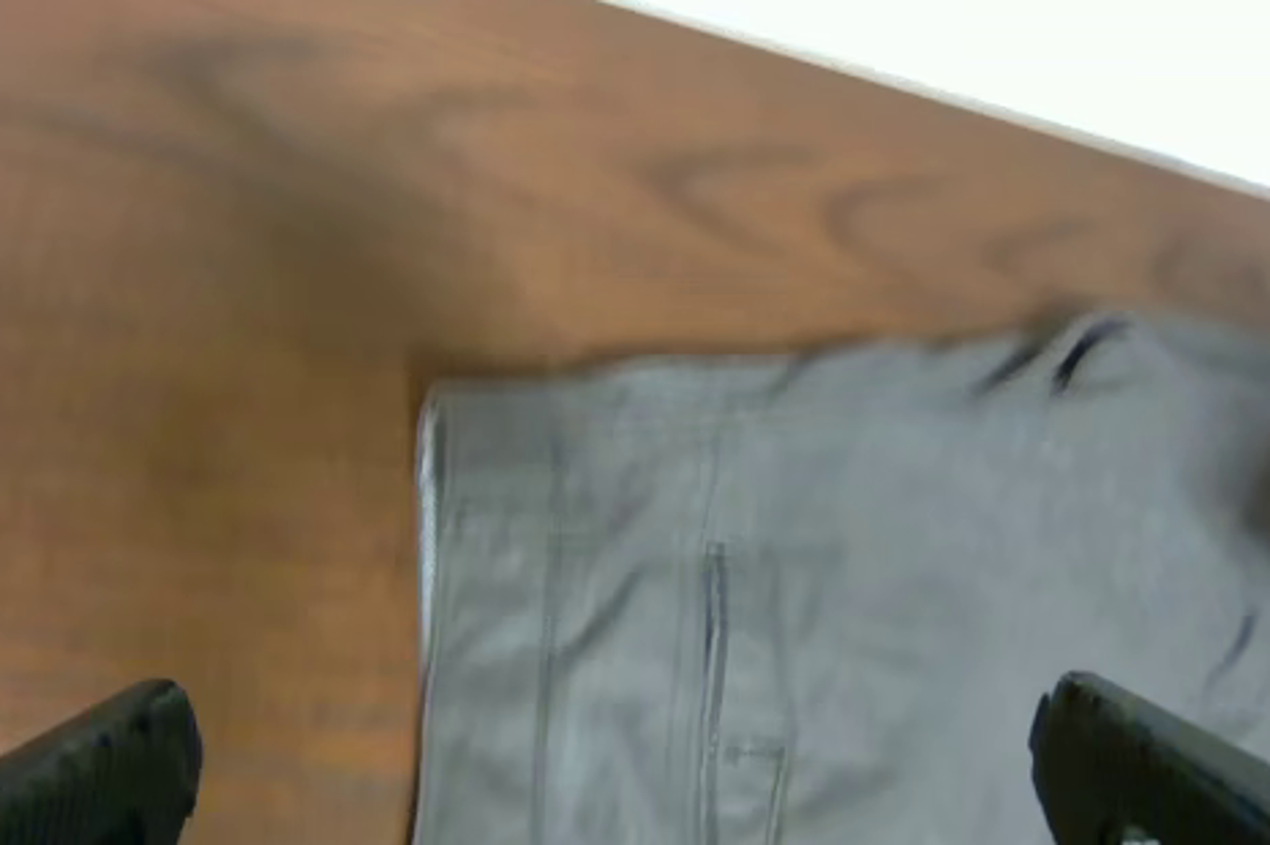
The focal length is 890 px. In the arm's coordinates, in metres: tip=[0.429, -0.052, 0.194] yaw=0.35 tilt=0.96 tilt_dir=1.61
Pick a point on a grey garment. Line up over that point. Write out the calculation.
Grey garment: pixel (786, 560)
Spot straight below the gripper: (337, 785)
Error right in the image ≈ 0.163 m
Error up in the image ≈ 0.088 m
Image right, in the arm's axes = (cos(yaw), sin(yaw)) = (cos(0.35), sin(0.35)) = (0.939, 0.343)
Image up, in the arm's axes = (-sin(yaw), cos(yaw)) = (-0.343, 0.939)
Move = error right × image right + error up × image up = 0.163 × (0.939, 0.343) + 0.088 × (-0.343, 0.939) = (0.123, 0.139) m
Target = tip + move = (0.429, -0.052) + (0.123, 0.139) = (0.552, 0.087) m
Distance to move = √(0.123² + 0.139²) = 0.186 m
Lined up to begin with (within 0.02 m)? 0.186 ≥ 0.02, so no
